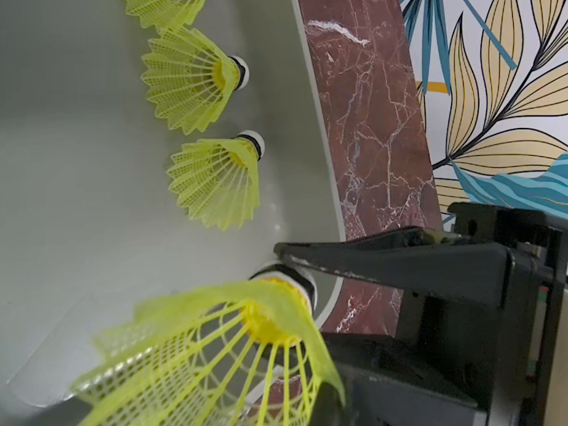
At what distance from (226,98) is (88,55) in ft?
0.284

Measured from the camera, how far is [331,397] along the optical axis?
0.294 feet

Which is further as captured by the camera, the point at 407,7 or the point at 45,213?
the point at 407,7

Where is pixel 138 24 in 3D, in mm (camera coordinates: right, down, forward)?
(-97, -122, 286)

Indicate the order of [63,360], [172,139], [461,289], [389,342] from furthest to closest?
[172,139] → [63,360] → [389,342] → [461,289]

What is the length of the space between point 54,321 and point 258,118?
0.650ft

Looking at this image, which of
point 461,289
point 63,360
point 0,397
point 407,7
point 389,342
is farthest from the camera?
point 407,7

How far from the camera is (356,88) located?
492 millimetres

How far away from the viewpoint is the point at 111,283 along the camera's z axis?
0.274 meters

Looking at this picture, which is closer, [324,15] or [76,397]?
[76,397]

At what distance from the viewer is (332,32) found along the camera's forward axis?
45.9 centimetres

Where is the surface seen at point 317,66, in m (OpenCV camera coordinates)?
(0.038, -0.151, 0.437)

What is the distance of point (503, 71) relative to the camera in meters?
0.579

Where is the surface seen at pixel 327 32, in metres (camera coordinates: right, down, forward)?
(0.050, -0.193, 0.451)

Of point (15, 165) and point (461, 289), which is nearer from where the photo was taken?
point (461, 289)

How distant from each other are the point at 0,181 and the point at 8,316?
6.4 cm

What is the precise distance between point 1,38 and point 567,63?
630mm

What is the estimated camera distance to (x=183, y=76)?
0.300m

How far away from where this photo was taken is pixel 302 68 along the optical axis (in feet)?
1.071

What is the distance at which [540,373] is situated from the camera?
141mm

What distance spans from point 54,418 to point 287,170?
214 millimetres

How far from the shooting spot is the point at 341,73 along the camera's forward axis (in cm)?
47.1

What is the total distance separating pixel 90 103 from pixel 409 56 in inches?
19.43
